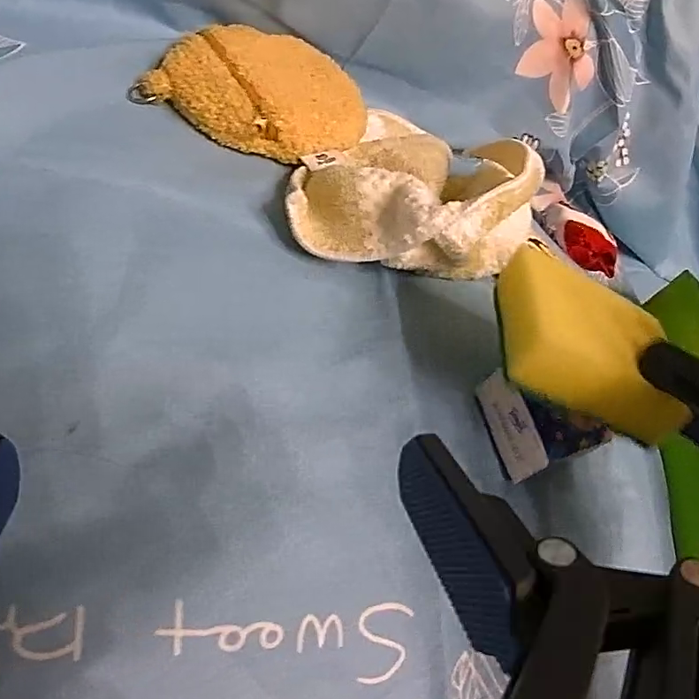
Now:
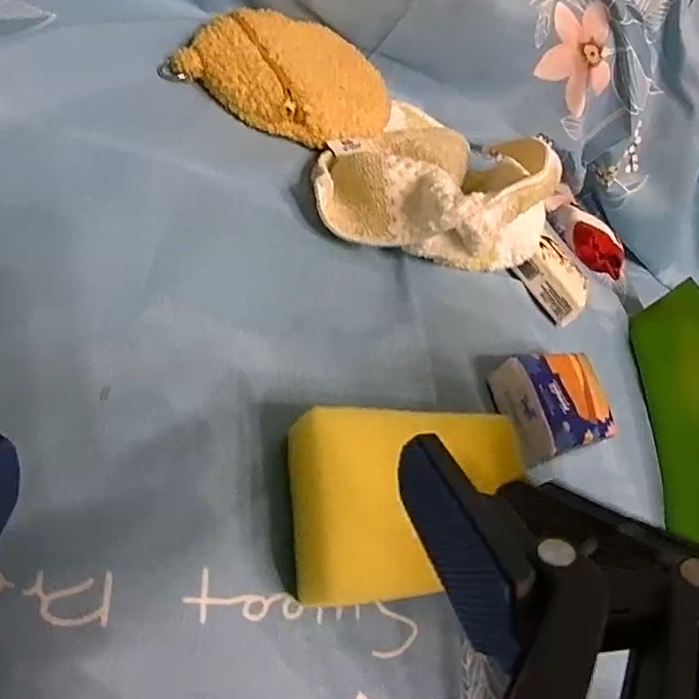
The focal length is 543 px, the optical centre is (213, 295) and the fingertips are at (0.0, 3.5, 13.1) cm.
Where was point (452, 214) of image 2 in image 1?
[428, 225]
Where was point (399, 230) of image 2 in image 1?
[375, 244]
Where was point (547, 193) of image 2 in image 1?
[531, 196]
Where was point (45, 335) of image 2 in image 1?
[13, 368]
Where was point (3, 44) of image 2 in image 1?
out of view
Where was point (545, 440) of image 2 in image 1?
[537, 452]
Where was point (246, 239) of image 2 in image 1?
[217, 261]
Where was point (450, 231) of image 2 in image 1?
[427, 242]
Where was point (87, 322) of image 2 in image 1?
[55, 353]
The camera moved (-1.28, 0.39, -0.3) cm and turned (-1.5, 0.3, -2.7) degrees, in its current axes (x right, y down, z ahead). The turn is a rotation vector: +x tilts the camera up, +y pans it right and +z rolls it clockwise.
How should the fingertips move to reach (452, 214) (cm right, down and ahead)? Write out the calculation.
Same point in image 1: (428, 225)
Lens distortion: too large to triangulate
Estimated depth ≈ 21.5 cm
Right of the camera ≈ 10.3 cm
Down from the camera ≈ -3.5 cm
Offset = (right, down, depth) - fingertips = (10.3, -3.5, 21.5) - (0.0, 3.5, 13.1) = (10.3, -7.0, 8.4) cm
Would the fingertips close on that exact spot? no
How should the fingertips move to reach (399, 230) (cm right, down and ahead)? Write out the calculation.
Same point in image 1: (375, 244)
Lens distortion: too large to triangulate
Estimated depth ≈ 23.5 cm
Right of the camera ≈ 8.4 cm
Down from the camera ≈ -2.9 cm
Offset = (right, down, depth) - fingertips = (8.4, -2.9, 23.5) - (0.0, 3.5, 13.1) = (8.4, -6.4, 10.4) cm
Would the fingertips close on that exact spot? no
